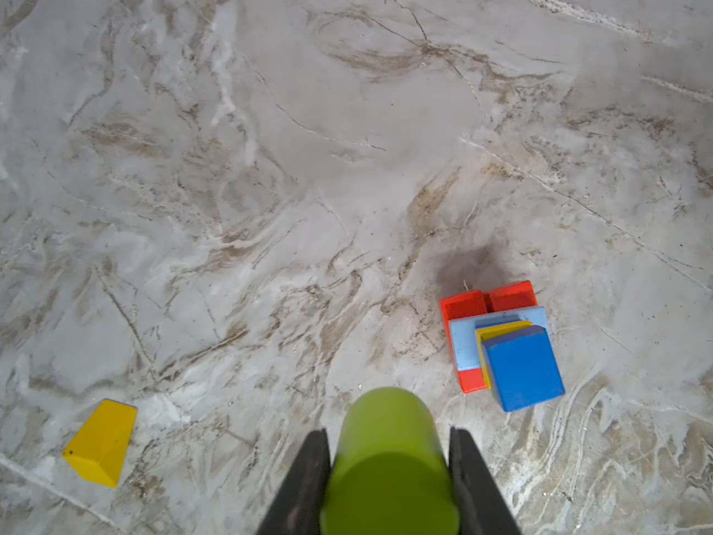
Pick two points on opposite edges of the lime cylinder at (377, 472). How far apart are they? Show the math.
Real size ≈ 2.6 cm
Edge pixels: (331, 472), (448, 472)
Size in the image = 448 − 331 = 117 px
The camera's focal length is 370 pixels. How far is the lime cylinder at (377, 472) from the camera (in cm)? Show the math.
Depth = focal length × real size ÷ size in the image = 370 × 2.6 ÷ 117 = 8.2 cm
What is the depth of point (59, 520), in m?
0.293
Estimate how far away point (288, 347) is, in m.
0.300
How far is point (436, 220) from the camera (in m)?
0.306
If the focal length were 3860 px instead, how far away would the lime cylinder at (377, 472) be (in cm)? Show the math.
Depth = focal length × real size ÷ size in the image = 3860 × 2.6 ÷ 117 = 85.8 cm
